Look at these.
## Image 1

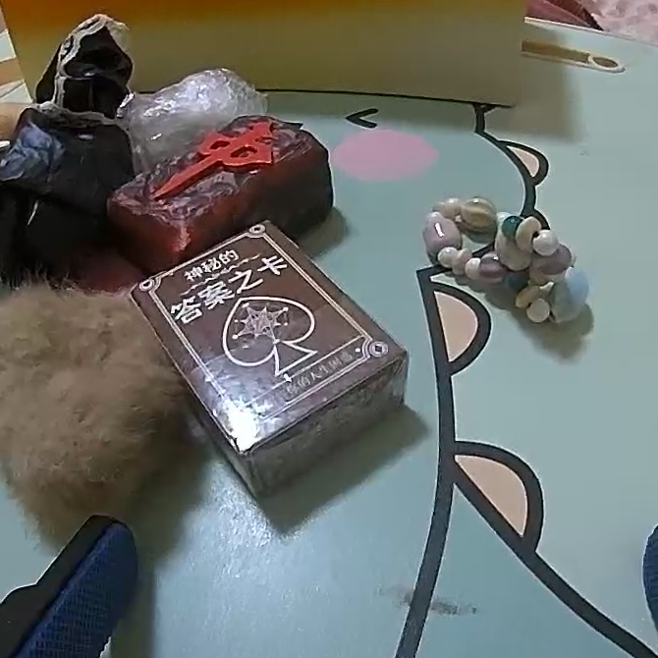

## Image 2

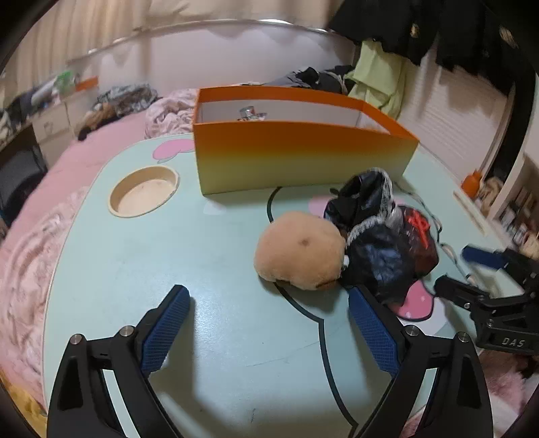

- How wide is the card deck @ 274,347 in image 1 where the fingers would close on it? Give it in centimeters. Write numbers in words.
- four centimetres
